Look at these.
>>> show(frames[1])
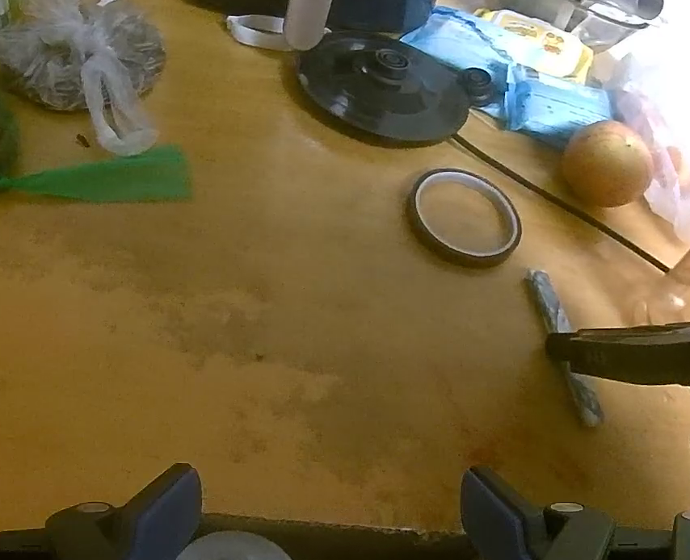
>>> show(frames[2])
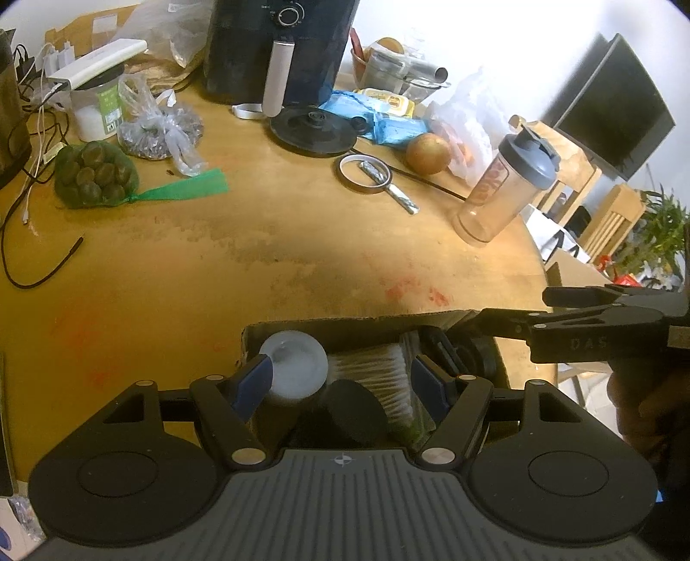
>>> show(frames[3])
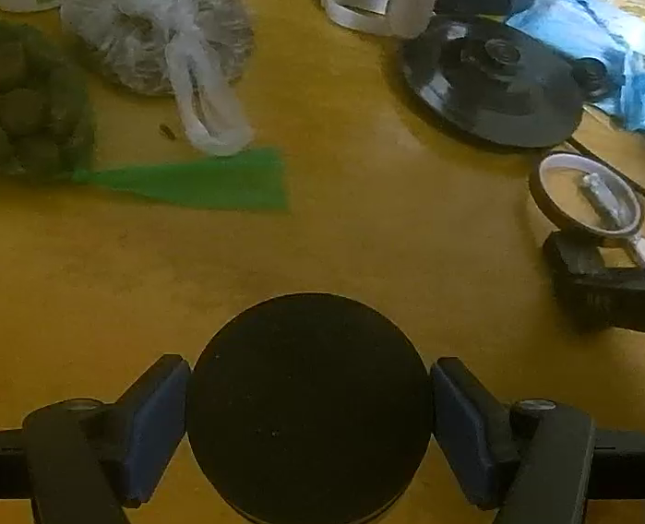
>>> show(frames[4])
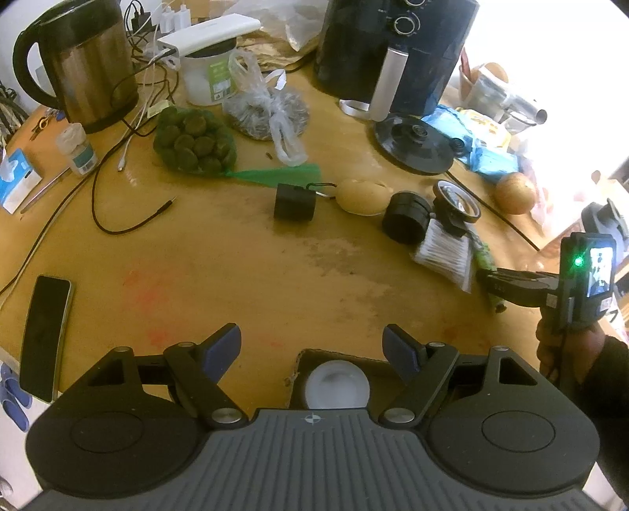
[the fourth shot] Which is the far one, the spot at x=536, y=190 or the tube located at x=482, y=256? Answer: The spot at x=536, y=190.
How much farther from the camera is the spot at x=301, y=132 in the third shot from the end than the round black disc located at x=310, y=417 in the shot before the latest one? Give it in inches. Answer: 11.7 inches.
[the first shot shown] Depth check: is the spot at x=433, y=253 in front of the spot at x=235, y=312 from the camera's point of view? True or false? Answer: False.
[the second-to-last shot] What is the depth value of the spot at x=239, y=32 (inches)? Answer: 17.6 inches.
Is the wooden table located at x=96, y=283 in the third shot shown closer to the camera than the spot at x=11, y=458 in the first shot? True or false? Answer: False.
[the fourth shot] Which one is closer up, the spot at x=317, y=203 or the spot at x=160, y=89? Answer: The spot at x=317, y=203.
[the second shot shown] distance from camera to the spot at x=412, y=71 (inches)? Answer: 18.2 inches.
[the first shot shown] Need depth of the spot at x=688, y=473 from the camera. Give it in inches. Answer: 12.9 inches.
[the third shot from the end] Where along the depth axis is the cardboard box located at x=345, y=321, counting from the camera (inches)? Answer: 9.2 inches.
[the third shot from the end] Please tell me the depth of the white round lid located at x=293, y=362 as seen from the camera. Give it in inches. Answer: 8.4 inches.
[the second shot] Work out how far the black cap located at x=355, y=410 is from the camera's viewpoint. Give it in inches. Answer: 7.6 inches.
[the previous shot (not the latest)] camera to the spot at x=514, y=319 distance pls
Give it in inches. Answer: 15.0 inches.
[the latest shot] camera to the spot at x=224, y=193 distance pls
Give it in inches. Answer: 13.0 inches.
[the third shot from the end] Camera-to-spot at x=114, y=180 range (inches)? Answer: 11.0 inches.
